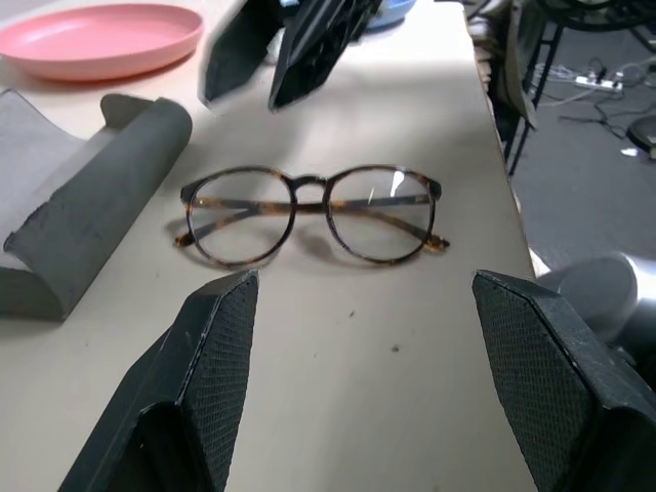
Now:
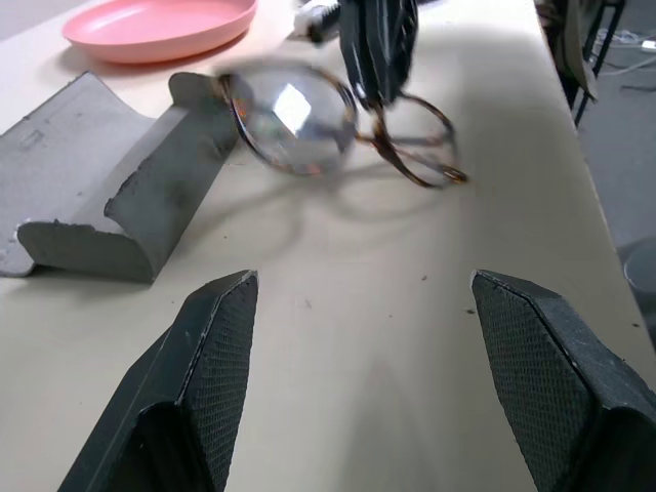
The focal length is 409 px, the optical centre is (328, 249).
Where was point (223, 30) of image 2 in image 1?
[167, 51]
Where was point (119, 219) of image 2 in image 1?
[21, 255]
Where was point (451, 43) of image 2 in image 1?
[392, 75]
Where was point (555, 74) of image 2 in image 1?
[486, 109]
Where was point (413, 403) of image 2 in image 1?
[327, 449]
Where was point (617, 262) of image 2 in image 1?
hidden
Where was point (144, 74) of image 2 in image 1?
[79, 92]
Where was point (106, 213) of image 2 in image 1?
[6, 248]
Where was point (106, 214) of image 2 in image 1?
[5, 249]
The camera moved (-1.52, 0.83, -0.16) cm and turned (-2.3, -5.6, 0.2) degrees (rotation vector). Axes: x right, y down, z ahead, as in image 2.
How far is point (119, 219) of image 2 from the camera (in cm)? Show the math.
In image 1: (21, 255)
Lens distortion: small
Without the rotation = (21, 255) rotated by (2.3, 5.6, -0.2) degrees = (79, 240)
Disparity in x = 79 - 119 = -40 px
Pixels from centre = 79 - 328 = -249 px
Depth = (focal length · move right - pixels from centre · move ahead) / disparity = (409 · (-1.52) - (-249) · (-0.16)) / (-40) = (-621.68 - 39.84) / (-40) = -661.52 / (-40) = 16.5 cm
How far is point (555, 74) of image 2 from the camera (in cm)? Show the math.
In image 1: (486, 109)
Lens distortion: small
Without the rotation = (486, 109) rotated by (2.3, 5.6, -0.2) degrees = (536, 83)
Disparity in x = 536 - 555 = -19 px
Pixels from centre = 536 - 328 = 208 px
Depth = (focal length · move right - pixels from centre · move ahead) / disparity = (409 · (-1.52) - 208 · (-0.16)) / (-19) = (-621.68 - (-33.28)) / (-19) = -588.4 / (-19) = 31.0 cm
